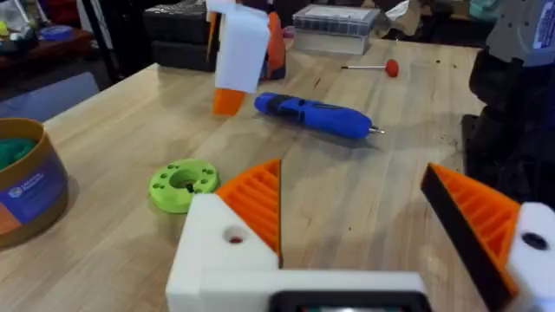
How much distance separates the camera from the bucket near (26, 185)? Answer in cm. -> The depth is 33.1 cm.
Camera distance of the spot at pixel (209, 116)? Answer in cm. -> I'd say 57.3 cm.
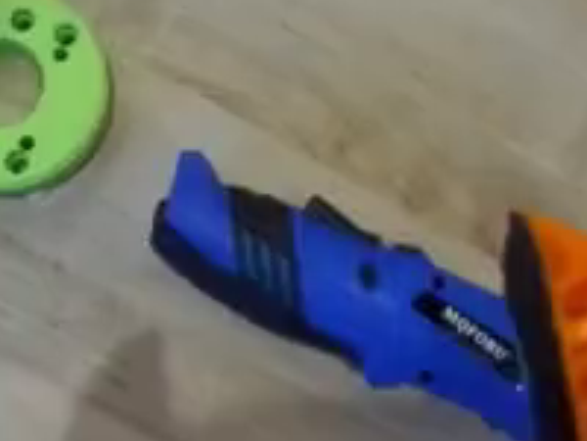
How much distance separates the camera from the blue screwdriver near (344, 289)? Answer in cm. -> The depth is 41.5 cm.
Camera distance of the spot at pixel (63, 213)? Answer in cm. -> I'd say 44.4 cm.
